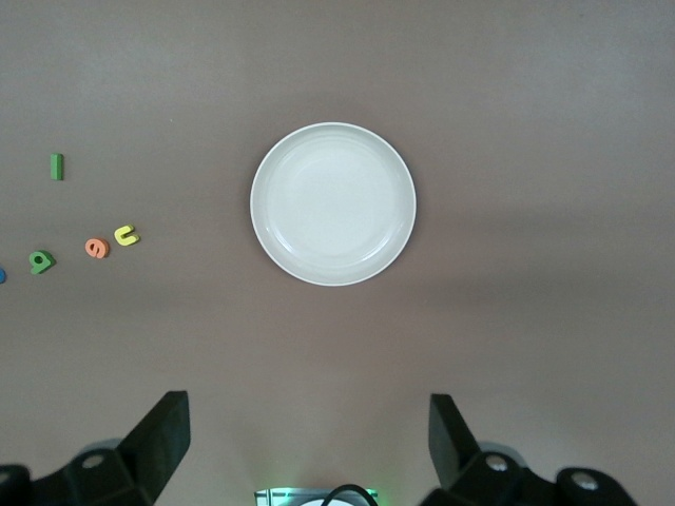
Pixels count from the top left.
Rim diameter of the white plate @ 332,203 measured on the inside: 18.7 cm
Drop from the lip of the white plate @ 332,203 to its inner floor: 1.8 cm
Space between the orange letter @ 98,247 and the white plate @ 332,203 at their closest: 19.8 cm
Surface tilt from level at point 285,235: 14°
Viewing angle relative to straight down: 17°
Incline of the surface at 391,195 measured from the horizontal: 19°
